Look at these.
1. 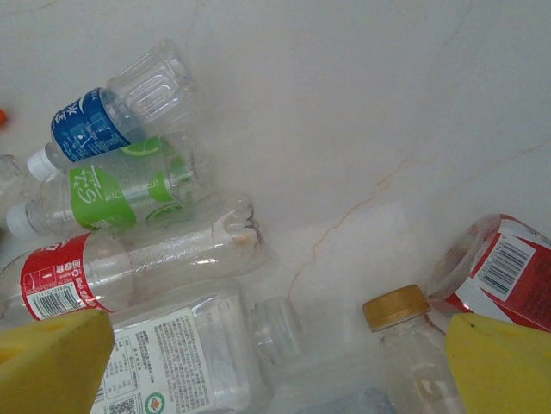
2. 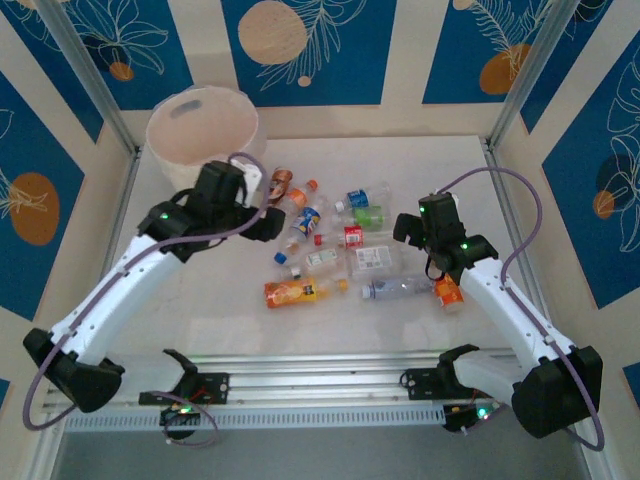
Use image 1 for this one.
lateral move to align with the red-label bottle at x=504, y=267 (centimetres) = 12.4 to the right
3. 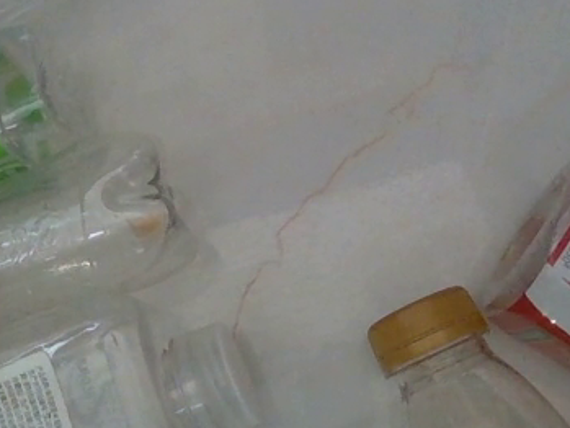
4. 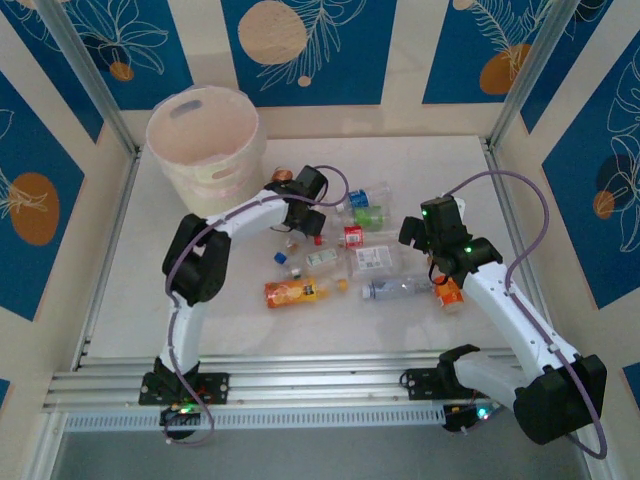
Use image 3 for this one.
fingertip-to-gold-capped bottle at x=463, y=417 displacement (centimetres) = 6.4 to the right, 9.3 down, 8.5 forward
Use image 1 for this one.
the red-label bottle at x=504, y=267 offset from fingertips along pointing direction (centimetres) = 8.1
